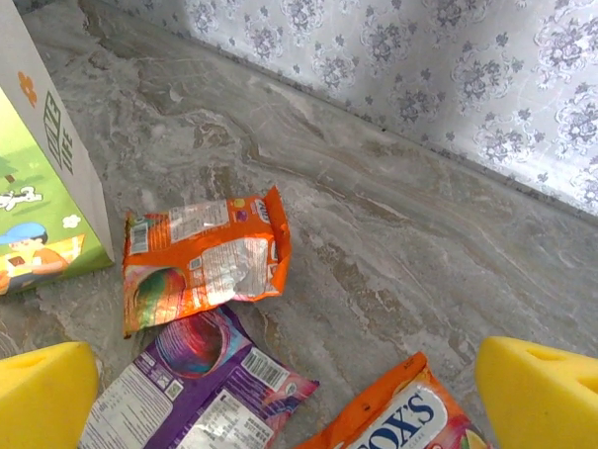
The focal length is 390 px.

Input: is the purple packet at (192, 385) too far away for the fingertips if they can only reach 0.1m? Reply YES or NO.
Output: YES
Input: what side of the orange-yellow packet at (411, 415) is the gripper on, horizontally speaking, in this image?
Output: Left
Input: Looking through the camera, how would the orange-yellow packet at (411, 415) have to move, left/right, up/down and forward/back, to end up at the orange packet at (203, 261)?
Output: Left 0.163m, then up 0.108m, then forward 0.051m
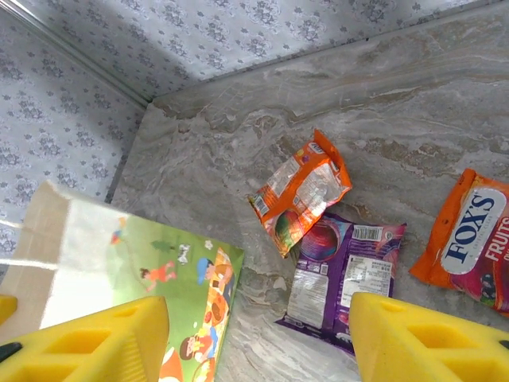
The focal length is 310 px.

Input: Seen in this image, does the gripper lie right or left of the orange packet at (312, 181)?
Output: Left
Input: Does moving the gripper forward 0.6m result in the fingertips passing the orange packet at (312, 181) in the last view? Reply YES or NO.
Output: YES
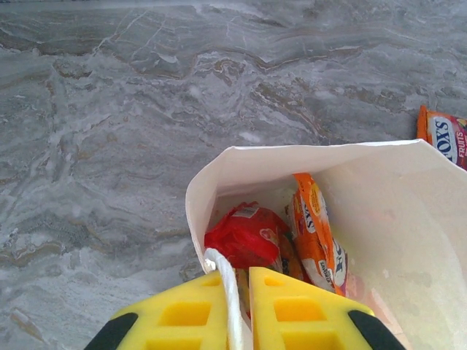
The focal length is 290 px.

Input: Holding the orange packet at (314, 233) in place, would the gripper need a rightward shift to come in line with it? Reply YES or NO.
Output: YES
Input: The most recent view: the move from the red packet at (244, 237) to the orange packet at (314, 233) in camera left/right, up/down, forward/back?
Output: Right 0.065m, then up 0.007m, then back 0.017m
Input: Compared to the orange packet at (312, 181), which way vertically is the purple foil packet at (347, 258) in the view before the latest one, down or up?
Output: Down
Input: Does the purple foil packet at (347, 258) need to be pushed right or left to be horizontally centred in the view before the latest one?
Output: Left
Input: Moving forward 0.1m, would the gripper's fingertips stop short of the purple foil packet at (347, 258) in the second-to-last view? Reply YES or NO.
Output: YES
